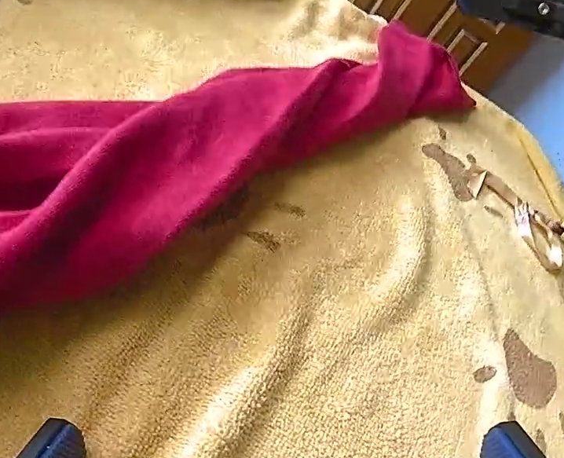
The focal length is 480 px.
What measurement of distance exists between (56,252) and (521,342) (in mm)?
206

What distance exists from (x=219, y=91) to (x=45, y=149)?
67 mm

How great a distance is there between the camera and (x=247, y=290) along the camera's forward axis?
0.531ft

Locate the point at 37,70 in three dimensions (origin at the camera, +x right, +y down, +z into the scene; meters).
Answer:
(-0.105, -0.071, 0.182)

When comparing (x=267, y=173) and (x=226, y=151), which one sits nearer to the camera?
(x=226, y=151)

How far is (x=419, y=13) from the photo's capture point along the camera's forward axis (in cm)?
176.7

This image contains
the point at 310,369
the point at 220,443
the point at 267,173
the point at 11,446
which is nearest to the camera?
the point at 11,446

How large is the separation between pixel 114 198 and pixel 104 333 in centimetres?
3.9

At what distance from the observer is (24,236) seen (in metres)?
0.109

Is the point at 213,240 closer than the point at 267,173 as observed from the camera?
Yes

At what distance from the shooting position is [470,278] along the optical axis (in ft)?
0.718

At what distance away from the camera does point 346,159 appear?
9.13 inches

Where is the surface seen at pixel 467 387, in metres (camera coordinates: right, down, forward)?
(0.076, 0.063, 0.179)

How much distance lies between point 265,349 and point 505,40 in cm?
197.4

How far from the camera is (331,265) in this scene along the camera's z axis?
7.28 inches

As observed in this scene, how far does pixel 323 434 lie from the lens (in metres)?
0.141

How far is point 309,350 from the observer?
0.519 ft

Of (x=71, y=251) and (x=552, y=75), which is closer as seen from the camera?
(x=71, y=251)

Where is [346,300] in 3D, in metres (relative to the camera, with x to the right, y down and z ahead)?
(0.024, 0.027, 0.179)

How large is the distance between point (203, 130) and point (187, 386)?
0.274ft

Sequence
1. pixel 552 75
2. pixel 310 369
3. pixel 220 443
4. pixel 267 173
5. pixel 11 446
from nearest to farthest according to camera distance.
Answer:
pixel 11 446 → pixel 220 443 → pixel 310 369 → pixel 267 173 → pixel 552 75

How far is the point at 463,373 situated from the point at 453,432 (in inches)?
1.09

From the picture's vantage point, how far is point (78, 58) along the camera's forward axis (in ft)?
0.645
